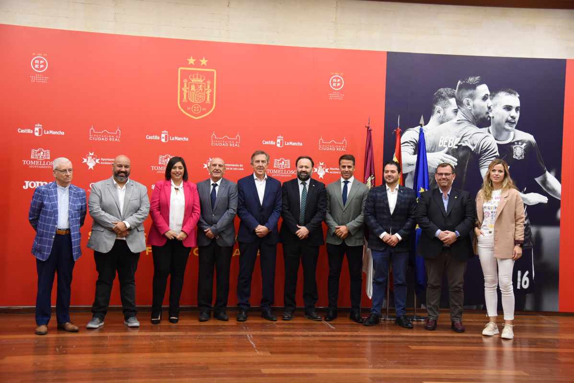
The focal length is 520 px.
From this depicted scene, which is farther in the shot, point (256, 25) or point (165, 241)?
point (256, 25)

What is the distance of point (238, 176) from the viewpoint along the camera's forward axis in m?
5.77

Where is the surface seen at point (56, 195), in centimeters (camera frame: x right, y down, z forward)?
(-198, 4, 445)

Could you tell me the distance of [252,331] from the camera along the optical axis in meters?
4.68

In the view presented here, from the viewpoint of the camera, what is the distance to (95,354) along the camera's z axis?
3760mm

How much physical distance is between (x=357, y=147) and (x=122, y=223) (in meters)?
2.74

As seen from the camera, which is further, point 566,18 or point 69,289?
point 566,18

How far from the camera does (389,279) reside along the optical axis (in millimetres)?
5836

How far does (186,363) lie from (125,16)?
156 inches

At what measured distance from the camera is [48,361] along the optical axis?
3588mm

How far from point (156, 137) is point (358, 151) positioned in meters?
2.27

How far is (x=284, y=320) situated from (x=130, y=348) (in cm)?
173

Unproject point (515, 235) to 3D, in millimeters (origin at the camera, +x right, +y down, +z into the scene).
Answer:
(2118, 410, 4781)

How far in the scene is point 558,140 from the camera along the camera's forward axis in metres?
6.09

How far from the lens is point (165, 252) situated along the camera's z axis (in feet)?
16.4

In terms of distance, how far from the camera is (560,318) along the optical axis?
5965mm

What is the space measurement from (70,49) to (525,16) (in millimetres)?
5276

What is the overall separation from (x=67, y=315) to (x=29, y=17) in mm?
3256

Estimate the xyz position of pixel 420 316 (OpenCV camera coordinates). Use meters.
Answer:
(1.48, 1.39, 5.73)

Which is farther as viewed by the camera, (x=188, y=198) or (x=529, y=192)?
(x=529, y=192)

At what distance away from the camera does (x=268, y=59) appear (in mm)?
5840
